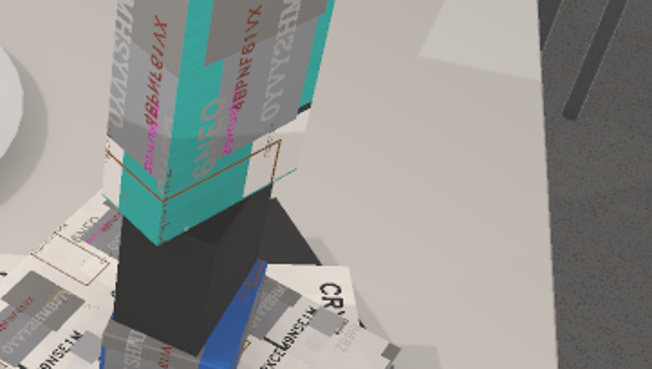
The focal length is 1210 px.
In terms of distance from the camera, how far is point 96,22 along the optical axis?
3.042ft

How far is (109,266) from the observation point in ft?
2.087

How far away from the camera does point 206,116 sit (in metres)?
0.470

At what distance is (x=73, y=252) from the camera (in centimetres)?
63.9

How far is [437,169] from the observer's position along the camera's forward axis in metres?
0.876

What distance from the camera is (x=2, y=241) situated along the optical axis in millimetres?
749

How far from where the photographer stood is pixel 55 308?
23.99 inches

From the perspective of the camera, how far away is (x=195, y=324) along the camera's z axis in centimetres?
54.2
